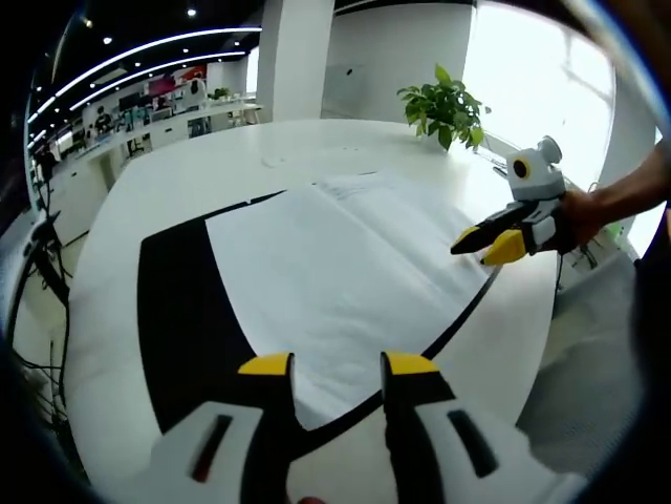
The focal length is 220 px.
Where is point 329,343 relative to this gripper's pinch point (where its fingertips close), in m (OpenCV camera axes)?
(-0.010, 0.016, 0.053)

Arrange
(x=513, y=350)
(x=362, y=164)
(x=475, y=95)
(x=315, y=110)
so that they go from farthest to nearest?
(x=315, y=110) → (x=475, y=95) → (x=362, y=164) → (x=513, y=350)

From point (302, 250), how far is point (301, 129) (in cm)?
72.4

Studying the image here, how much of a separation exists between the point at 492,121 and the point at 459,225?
7.604 ft

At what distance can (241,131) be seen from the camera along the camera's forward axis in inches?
28.97

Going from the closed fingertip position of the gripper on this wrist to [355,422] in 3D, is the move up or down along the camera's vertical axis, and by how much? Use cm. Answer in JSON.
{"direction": "down", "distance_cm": 6.4}

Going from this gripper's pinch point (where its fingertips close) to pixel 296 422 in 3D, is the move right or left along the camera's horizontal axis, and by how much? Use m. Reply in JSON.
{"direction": "left", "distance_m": 0.032}

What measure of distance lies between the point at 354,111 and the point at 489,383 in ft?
11.312

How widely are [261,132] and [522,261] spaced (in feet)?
2.891

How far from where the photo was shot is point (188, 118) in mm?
1546

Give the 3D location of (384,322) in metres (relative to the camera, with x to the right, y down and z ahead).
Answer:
(0.041, 0.062, 0.185)

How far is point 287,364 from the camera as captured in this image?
95 mm

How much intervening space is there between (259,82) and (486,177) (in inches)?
117.80

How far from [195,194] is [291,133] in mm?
495

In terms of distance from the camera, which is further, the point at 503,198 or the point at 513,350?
the point at 503,198

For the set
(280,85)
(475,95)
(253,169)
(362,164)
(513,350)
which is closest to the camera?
(513,350)

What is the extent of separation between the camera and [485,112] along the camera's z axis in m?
0.655

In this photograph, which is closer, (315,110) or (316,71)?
(316,71)

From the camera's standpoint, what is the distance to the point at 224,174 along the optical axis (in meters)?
0.399

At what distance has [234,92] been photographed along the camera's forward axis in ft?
15.100

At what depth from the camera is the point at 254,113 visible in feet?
6.734

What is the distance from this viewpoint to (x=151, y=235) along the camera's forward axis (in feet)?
0.794

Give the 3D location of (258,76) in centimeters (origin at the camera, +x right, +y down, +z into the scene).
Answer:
(-107.4, -238.2, 214.5)

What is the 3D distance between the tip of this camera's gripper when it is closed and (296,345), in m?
0.063

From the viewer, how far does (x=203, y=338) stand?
15.5cm

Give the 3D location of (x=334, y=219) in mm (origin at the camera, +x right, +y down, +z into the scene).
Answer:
(-4, -43, 293)

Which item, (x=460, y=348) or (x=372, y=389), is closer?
(x=372, y=389)
